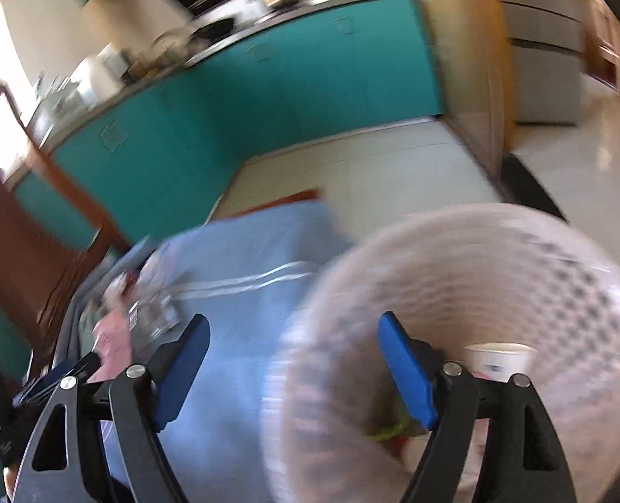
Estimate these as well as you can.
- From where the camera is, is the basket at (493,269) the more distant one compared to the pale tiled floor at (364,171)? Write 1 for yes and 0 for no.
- 0
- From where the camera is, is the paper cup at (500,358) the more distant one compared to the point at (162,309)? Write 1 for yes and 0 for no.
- 0
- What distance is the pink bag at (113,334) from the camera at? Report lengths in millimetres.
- ~231 millimetres
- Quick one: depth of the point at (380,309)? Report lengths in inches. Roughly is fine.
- ~8 inches
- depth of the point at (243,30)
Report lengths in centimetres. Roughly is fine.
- ~96 centimetres
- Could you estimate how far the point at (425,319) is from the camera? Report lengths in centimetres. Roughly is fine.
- ~24 centimetres
